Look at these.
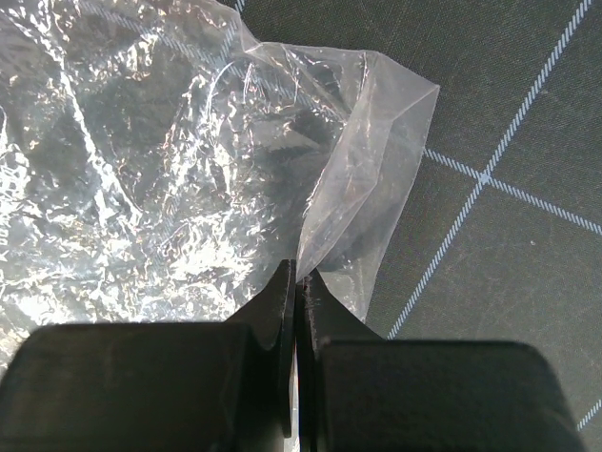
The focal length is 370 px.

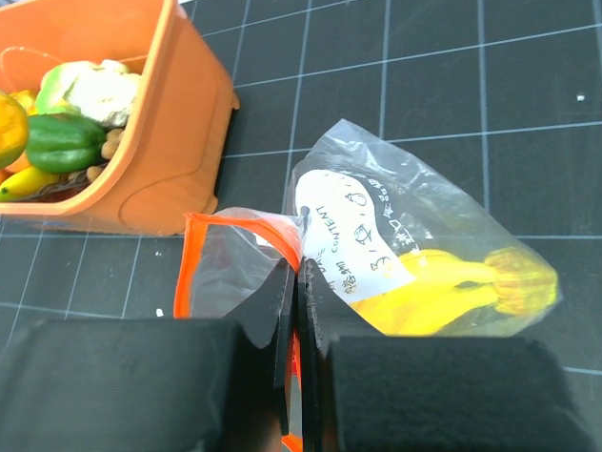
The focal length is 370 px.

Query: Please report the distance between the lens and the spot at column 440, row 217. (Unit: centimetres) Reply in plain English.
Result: Around 34.9 cm.
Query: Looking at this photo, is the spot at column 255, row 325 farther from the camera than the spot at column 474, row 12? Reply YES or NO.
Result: NO.
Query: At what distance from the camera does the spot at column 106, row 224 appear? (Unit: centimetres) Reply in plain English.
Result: About 40.3 cm from the camera.
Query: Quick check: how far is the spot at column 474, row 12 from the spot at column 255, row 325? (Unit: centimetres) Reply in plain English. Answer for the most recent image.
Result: About 47.0 cm.
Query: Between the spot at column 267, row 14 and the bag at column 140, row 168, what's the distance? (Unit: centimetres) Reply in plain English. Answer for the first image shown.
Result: About 7.5 cm, straight-line.
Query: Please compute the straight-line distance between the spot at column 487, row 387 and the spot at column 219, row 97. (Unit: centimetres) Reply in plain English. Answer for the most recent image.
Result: My estimate is 45.8 cm.
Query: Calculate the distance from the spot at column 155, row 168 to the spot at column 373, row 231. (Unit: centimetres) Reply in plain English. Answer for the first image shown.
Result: About 9.0 cm apart.
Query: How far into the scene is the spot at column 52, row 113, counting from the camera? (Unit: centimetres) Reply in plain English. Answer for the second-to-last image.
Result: I'd say 14.3 cm.
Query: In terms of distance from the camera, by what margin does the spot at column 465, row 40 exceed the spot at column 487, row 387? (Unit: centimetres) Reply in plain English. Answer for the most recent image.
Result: The spot at column 465, row 40 is farther by 37.3 cm.
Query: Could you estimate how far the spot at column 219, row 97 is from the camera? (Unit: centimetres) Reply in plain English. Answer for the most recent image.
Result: Its depth is about 44.4 cm.
